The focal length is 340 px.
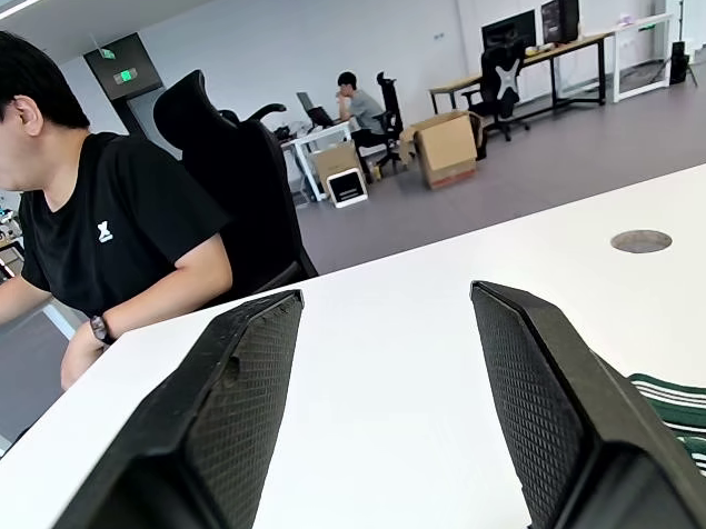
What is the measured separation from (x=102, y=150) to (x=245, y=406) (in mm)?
896

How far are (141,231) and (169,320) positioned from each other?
0.221 m

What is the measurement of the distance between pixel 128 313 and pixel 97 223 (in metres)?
0.205

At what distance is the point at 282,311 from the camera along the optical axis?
0.090 metres

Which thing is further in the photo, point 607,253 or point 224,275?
point 224,275

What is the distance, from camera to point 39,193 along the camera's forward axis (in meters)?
0.793

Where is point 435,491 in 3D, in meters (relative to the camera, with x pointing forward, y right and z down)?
(0.203, 0.051, 0.142)

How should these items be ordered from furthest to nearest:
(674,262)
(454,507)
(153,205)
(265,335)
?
(153,205), (674,262), (454,507), (265,335)

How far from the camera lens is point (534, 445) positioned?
0.200ft

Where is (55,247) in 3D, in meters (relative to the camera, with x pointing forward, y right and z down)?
(0.778, -0.666, -0.037)

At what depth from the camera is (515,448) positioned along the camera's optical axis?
0.070 meters

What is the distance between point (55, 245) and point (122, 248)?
179 millimetres

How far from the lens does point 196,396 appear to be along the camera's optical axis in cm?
5.5

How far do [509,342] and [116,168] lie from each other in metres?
0.861

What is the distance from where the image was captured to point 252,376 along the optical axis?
6.9cm

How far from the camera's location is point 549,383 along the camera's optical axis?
0.056m

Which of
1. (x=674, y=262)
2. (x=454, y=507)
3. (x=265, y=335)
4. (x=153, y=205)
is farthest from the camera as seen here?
(x=153, y=205)

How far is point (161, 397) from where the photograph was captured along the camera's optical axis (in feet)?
0.182

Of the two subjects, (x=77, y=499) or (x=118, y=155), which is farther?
(x=118, y=155)

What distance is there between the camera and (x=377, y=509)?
0.671ft

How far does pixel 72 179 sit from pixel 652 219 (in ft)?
3.377

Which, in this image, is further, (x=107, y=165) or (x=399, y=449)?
(x=107, y=165)

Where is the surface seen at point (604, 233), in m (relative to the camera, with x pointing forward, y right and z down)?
(0.400, 0.304, -0.037)
